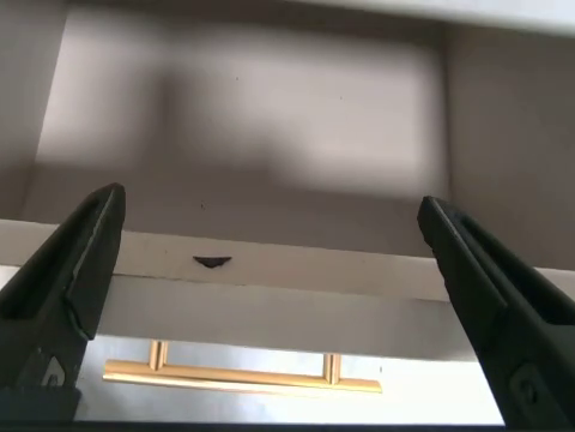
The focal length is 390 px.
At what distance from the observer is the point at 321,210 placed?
1.062 feet

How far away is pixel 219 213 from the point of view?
1.010 feet

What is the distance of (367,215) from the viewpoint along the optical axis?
33.1 centimetres

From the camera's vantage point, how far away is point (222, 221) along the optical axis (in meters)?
0.31

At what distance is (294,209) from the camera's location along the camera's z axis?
0.32m

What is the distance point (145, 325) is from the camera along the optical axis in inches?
5.00

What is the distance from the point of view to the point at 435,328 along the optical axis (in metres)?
0.14

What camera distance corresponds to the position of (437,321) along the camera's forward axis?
0.462ft

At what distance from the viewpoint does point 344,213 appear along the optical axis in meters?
0.33
